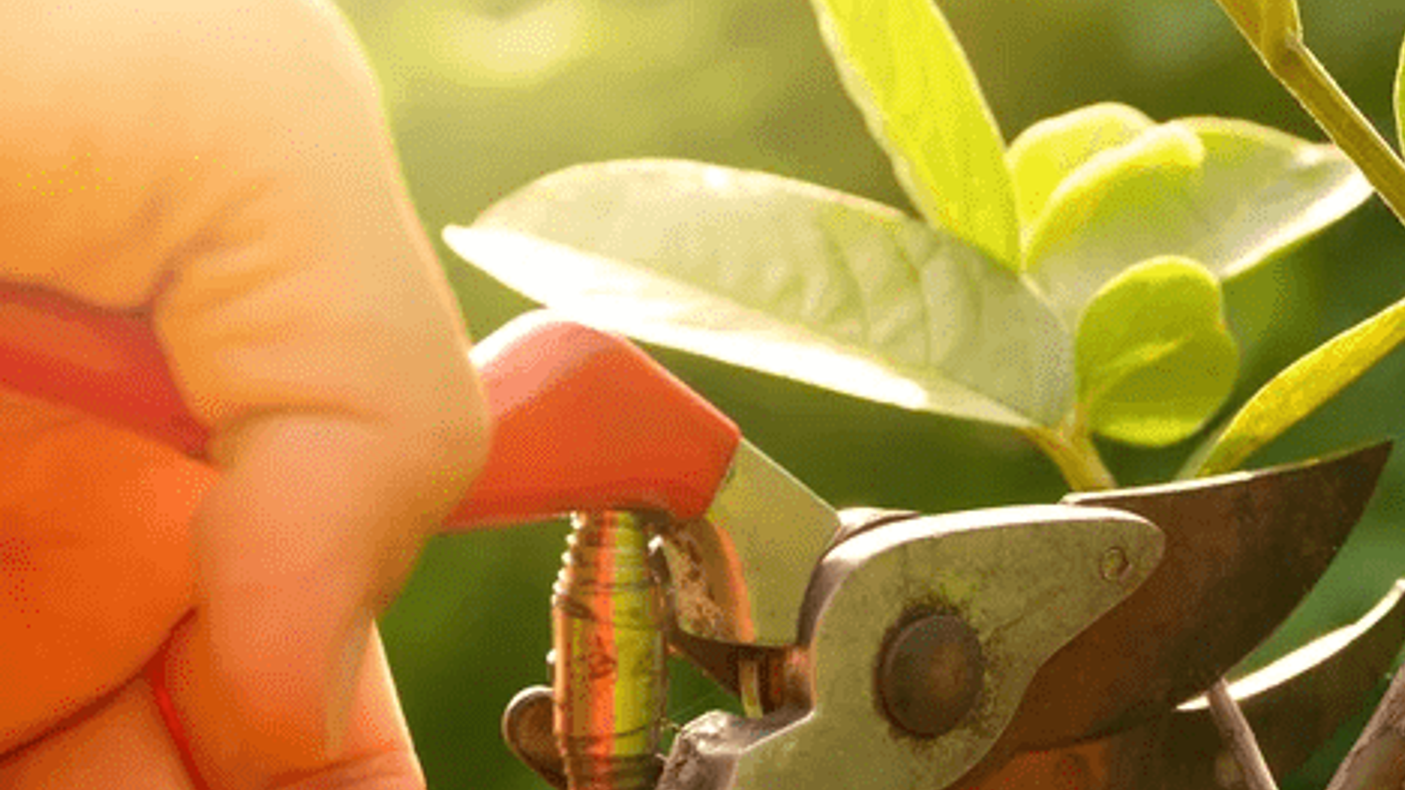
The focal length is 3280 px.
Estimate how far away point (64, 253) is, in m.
0.270
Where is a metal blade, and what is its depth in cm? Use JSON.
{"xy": [1187, 746], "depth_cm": 34.6}
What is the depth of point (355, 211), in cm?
27.0
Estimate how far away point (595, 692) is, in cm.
31.3
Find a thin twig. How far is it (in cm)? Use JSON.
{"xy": [1250, 764], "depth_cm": 32.5}
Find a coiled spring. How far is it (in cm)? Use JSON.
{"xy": [610, 668], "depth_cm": 31.2}
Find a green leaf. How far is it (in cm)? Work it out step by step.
Position in the image: (782, 283)
Edges: (451, 229), (1070, 361)
Apparent span = sqrt((1070 - 451)**2 + (361 - 229)**2) = 633 px
Actual span ~ 5.9 cm
Distance = focal length * actual span / apparent span = 3280 * 5.9 / 633 = 30.6 cm
